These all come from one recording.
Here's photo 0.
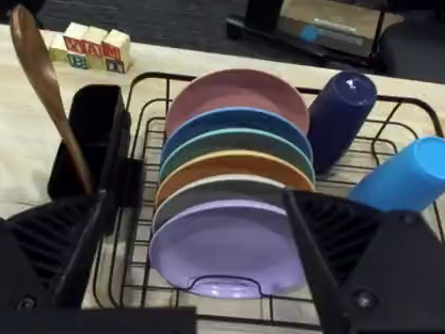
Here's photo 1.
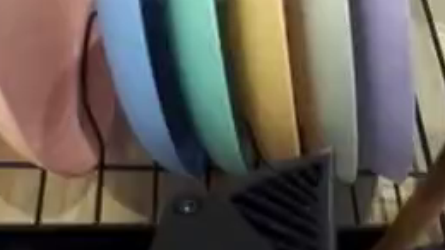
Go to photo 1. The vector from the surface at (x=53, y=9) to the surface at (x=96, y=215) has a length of 0.11 meters.
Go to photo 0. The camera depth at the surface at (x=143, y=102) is 0.60 meters.
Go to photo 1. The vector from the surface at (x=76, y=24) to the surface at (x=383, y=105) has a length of 0.20 meters.
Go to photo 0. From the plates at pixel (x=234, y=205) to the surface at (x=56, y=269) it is 0.22 meters.
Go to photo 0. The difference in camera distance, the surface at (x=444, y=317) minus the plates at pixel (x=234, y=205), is -0.23 meters.
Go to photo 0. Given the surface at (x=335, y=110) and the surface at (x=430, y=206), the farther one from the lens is the surface at (x=430, y=206).
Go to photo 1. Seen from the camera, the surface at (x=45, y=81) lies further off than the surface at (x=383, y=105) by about 0.07 meters.
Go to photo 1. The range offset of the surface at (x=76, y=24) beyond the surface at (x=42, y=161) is 0.10 meters.
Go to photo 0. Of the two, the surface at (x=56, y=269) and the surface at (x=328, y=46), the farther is the surface at (x=328, y=46).
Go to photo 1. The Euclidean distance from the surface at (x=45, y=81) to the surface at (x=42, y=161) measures 0.08 meters.
